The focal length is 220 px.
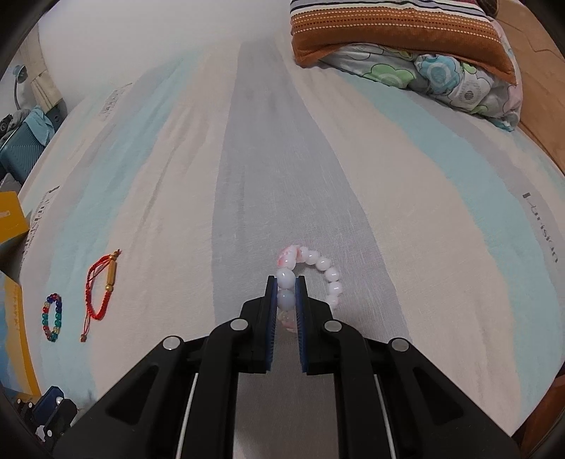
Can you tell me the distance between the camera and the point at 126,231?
206 millimetres

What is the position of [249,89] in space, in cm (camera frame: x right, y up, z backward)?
(-8.8, 32.2, -41.7)

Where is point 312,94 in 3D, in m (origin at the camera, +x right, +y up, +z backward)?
(0.050, 0.282, -0.387)

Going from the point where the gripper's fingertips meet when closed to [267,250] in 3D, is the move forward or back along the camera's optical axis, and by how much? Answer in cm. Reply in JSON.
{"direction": "forward", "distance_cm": 5.9}

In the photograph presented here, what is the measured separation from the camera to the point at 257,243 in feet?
0.632

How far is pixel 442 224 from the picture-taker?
19.6cm

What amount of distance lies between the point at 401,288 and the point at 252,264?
13.0 centimetres

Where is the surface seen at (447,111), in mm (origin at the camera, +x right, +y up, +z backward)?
(404, 301, -378)

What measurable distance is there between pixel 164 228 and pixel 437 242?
11.27 inches

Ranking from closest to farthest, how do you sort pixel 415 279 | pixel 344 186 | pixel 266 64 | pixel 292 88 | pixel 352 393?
pixel 352 393 < pixel 415 279 < pixel 344 186 < pixel 292 88 < pixel 266 64

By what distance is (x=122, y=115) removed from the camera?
44.0 cm

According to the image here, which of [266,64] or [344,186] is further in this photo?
[266,64]

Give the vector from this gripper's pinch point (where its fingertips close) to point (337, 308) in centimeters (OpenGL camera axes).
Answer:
(3.7, -2.4, -3.0)

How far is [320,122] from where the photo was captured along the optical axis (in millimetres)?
314

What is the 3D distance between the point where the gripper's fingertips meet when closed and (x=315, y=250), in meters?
0.063

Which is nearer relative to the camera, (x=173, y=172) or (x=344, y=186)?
(x=344, y=186)

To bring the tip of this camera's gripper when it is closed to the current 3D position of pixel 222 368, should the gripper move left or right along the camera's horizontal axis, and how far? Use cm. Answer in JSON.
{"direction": "left", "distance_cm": 2.1}

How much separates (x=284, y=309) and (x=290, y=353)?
56mm

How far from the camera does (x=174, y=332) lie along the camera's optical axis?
0.481 feet

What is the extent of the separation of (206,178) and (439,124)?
17.77 inches

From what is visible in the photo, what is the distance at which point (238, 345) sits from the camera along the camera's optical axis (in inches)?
2.70

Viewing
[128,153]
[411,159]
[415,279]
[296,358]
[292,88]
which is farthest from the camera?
[292,88]

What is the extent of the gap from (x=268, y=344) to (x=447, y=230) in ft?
0.725

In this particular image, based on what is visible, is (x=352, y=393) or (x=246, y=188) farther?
(x=246, y=188)

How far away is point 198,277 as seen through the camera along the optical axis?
0.174 meters

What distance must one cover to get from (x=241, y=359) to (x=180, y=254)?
0.500ft

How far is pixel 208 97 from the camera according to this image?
0.409 meters
